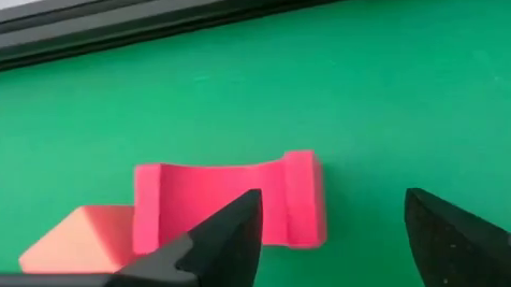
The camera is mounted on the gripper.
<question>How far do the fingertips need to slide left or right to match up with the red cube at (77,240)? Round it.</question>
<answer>left 8 cm</answer>
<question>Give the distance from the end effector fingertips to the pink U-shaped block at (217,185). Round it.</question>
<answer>roughly 4 cm</answer>
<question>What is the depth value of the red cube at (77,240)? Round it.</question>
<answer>roughly 11 cm</answer>
